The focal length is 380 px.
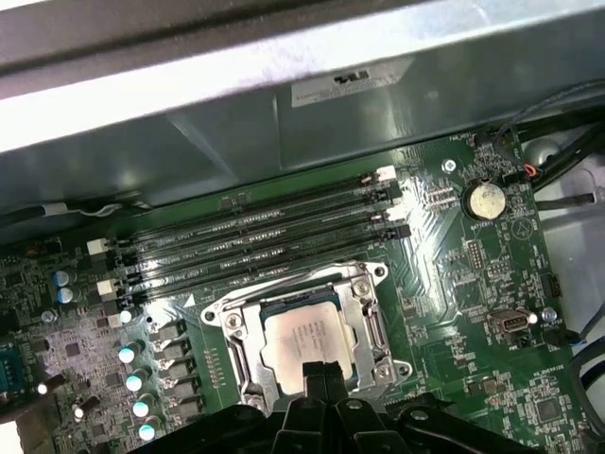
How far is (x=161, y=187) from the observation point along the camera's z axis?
17.0 centimetres

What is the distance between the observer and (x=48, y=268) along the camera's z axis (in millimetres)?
197

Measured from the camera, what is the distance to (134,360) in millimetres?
198

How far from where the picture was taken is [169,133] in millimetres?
103

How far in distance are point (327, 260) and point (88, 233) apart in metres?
0.128

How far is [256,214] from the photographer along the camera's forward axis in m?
0.200

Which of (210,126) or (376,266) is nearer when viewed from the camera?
(210,126)

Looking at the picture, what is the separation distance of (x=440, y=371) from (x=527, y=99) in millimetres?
145

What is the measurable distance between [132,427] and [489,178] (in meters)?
0.236

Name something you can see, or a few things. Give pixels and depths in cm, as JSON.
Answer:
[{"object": "cpu", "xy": [304, 333], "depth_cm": 19.5}]

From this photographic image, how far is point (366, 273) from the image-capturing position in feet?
0.655

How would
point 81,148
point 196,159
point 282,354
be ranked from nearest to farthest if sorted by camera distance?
point 81,148 → point 196,159 → point 282,354

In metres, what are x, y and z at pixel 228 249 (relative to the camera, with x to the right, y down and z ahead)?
(-0.038, 0.010, 0.198)

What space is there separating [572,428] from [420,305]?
0.112 meters

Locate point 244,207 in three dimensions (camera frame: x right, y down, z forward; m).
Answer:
(-0.030, -0.012, 0.200)

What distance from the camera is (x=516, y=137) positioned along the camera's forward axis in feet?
0.685

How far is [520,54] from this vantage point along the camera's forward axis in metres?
0.107

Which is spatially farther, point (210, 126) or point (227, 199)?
point (227, 199)
